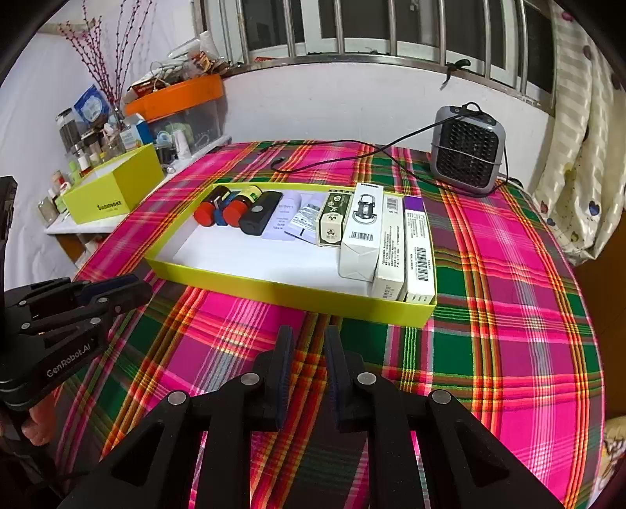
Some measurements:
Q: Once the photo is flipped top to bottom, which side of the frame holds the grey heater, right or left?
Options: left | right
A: right
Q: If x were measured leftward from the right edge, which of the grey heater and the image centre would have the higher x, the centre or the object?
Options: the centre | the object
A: the centre
